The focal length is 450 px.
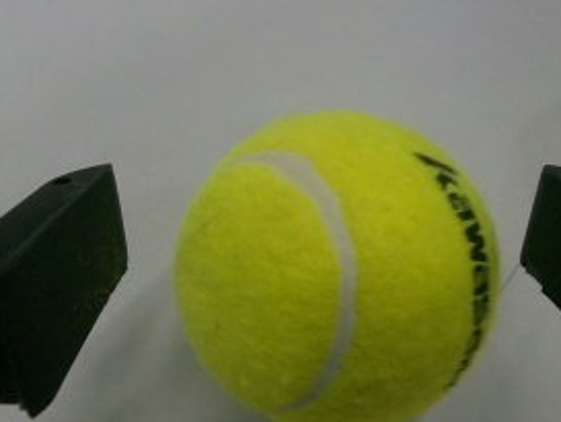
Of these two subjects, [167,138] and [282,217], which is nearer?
[282,217]

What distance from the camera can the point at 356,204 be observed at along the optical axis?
69 mm

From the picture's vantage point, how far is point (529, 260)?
3.53 inches

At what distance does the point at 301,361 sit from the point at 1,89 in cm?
13.5

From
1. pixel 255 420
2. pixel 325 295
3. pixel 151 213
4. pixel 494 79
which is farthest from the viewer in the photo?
pixel 494 79

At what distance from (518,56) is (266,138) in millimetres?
147

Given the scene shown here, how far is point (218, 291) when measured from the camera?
0.07 m

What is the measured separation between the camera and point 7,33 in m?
0.15

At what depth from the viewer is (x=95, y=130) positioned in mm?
143

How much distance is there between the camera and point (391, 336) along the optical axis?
0.220 feet

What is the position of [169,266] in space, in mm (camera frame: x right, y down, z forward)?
(-31, 16, 127)

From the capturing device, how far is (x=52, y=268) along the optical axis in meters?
0.07

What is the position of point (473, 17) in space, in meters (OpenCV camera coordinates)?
(0.081, -0.081, 0.186)

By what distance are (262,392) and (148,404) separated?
0.166 ft

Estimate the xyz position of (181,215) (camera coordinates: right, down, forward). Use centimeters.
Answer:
(-2.9, 0.1, 13.4)

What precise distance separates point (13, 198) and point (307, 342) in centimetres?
10.5

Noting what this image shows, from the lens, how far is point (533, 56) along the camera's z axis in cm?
18.0

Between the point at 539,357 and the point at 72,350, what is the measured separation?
4.88 inches

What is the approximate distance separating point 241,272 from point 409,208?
28 mm

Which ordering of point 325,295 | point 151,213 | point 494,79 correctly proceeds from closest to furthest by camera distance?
point 325,295 < point 151,213 < point 494,79

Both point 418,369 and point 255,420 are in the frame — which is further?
point 255,420

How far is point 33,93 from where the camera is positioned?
0.481ft

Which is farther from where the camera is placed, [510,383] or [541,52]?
[541,52]
